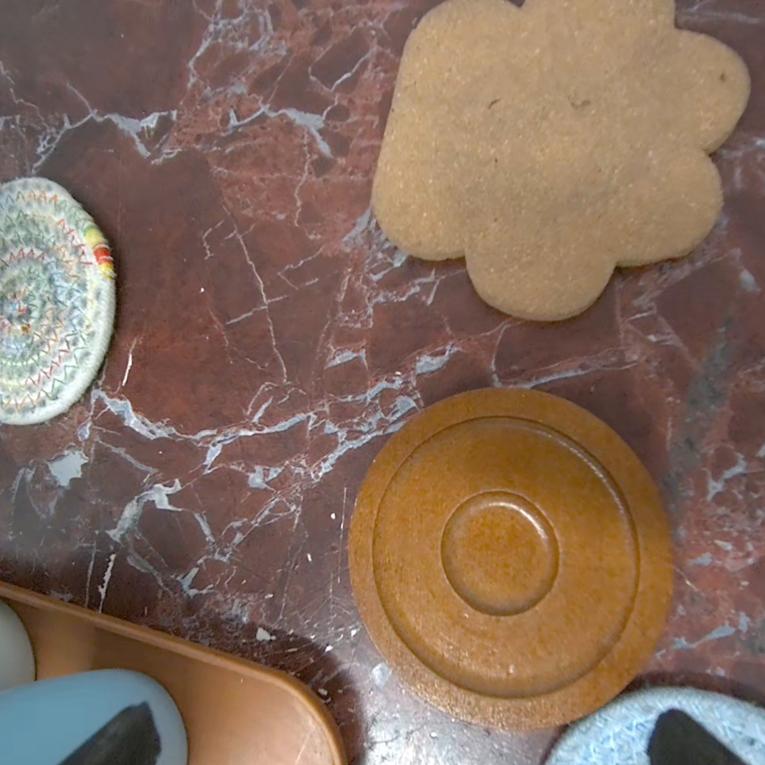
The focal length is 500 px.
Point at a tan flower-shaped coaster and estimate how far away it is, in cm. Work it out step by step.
Location: (563, 112)
Opposite edges: (390, 111), (721, 187)
Size in the image = √((721 - 390)² + (187 - 111)²) = 340 px
Actual size ≈ 11.9 cm
Distance = focal length × actual size / size in the image = 500 × 11.9 / 340 = 17.5 cm
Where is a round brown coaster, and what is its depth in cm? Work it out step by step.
Location: (510, 527)
Opposite edges: (350, 559), (670, 559)
Size in the image = 670 - 350 = 320 px
Actual size ≈ 10.8 cm
Distance = focal length × actual size / size in the image = 500 × 10.8 / 320 = 16.9 cm
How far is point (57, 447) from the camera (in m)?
0.232
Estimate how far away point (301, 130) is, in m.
0.207
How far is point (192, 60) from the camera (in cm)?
22.0
